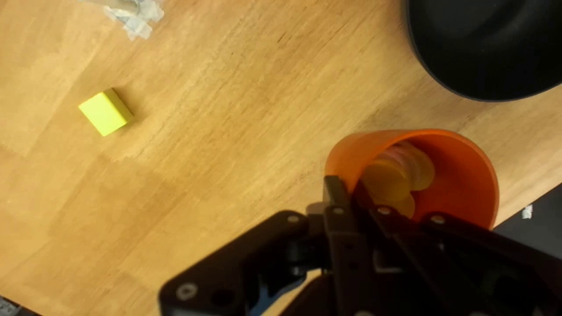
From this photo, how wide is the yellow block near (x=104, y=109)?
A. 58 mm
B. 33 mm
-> B
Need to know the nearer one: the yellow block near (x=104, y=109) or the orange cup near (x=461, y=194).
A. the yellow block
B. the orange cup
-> B
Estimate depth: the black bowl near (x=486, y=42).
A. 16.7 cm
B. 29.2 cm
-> B
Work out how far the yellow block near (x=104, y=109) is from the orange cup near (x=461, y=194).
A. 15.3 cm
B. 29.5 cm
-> B
